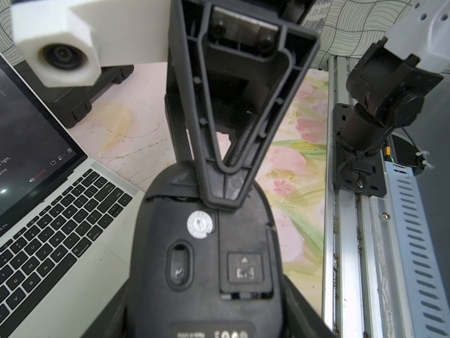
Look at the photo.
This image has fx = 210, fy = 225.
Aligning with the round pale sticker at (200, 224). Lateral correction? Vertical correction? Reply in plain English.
To aim the arm at the round pale sticker at (200, 224), jog it 0.2cm to the left and 3.4cm up.
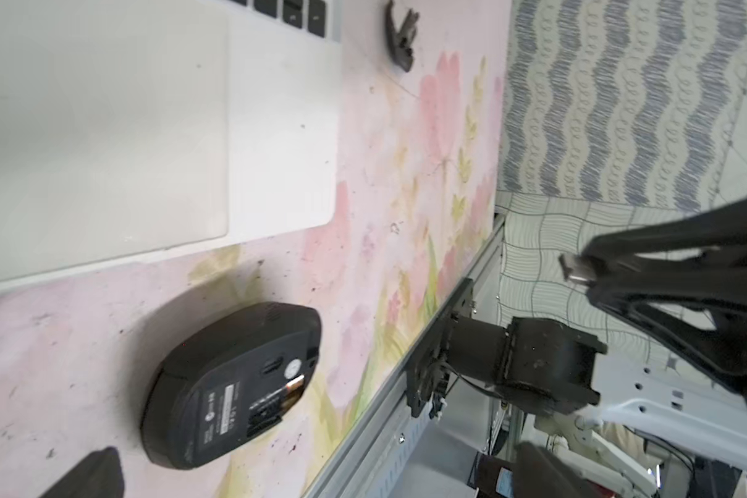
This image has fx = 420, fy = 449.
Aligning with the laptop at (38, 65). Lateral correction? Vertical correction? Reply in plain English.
To aim the arm at the laptop at (38, 65), jog it 7.7cm to the left and 7.6cm up.
